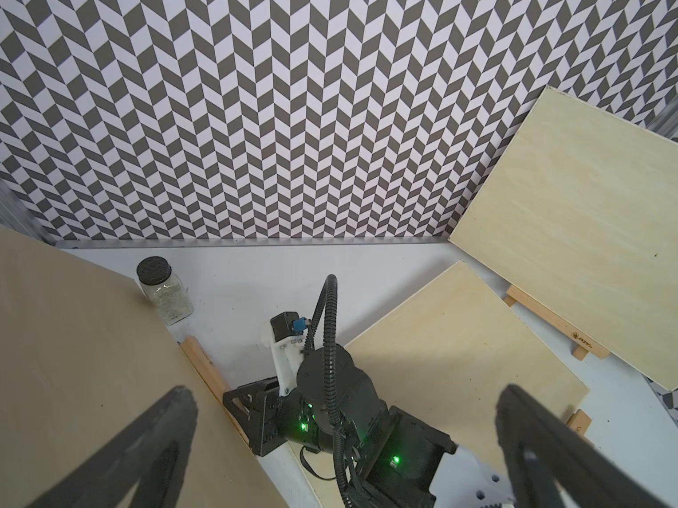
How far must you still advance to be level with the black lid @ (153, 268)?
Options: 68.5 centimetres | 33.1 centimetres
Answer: 33.1 centimetres
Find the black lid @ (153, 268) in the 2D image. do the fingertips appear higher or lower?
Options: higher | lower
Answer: lower
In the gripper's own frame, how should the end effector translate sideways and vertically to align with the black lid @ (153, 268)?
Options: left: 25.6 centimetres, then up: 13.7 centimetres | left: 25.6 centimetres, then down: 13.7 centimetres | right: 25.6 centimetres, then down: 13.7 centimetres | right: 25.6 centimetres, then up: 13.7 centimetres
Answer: left: 25.6 centimetres, then down: 13.7 centimetres
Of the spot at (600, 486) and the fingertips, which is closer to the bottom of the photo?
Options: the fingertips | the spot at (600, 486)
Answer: the spot at (600, 486)
